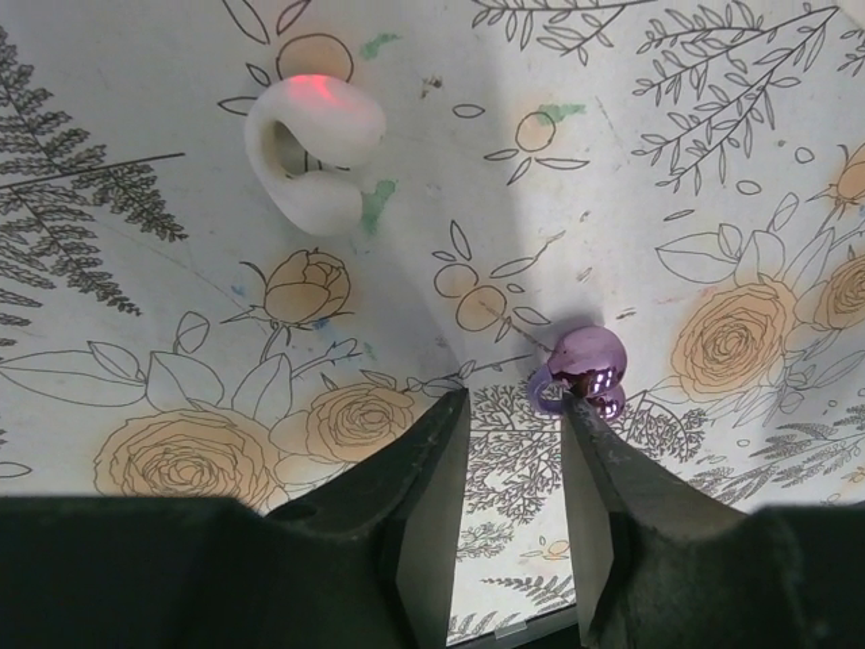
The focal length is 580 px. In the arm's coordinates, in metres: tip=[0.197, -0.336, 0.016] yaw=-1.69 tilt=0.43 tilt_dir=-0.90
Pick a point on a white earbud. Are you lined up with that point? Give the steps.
White earbud: pixel (310, 149)
Going straight down, the gripper lands at: (506, 391)
Gap right in the picture ≈ -0.037 m
Gap up in the picture ≈ 0.069 m
Picture right, in the arm's axes = (cos(yaw), sin(yaw)) = (cos(-1.69), sin(-1.69)) = (-0.119, -0.993)
Picture up, in the arm's axes = (-sin(yaw), cos(yaw)) = (0.993, -0.119)
Move = gap right · picture right + gap up · picture up = -0.037 · (-0.119, -0.993) + 0.069 · (0.993, -0.119) = (0.073, 0.029) m
New position = tip + move = (0.197, -0.336) + (0.073, 0.029) = (0.270, -0.307) m
Length of the move = √(0.073² + 0.029²) = 0.079 m
Lined up (within 0.02 m)? 0.079 ≥ 0.02, so no
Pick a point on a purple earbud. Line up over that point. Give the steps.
Purple earbud: pixel (583, 361)
Going straight down, the gripper lands at: (506, 391)
Gap right in the picture ≈ 0.017 m
Gap up in the picture ≈ 0.012 m
Picture right, in the arm's axes = (cos(yaw), sin(yaw)) = (cos(-1.69), sin(-1.69)) = (-0.119, -0.993)
Picture up, in the arm's axes = (-sin(yaw), cos(yaw)) = (0.993, -0.119)
Move = gap right · picture right + gap up · picture up = 0.017 · (-0.119, -0.993) + 0.012 · (0.993, -0.119) = (0.010, -0.018) m
New position = tip + move = (0.197, -0.336) + (0.010, -0.018) = (0.207, -0.354) m
Length of the move = √(0.010² + (-0.018)²) = 0.021 m
Lined up before the move (within 0.02 m)? 0.021 ≥ 0.02, so no
